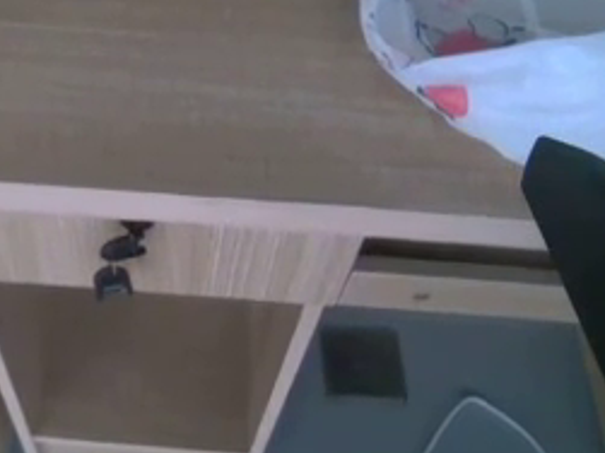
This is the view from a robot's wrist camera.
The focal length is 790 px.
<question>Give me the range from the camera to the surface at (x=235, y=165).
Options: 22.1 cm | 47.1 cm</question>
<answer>47.1 cm</answer>
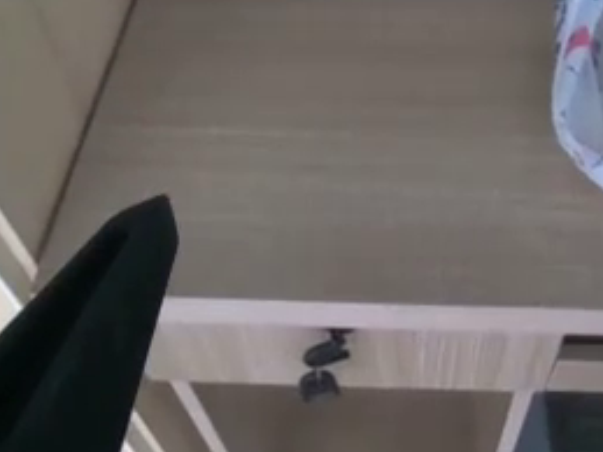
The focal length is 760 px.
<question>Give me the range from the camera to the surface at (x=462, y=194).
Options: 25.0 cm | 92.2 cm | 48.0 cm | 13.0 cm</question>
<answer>48.0 cm</answer>
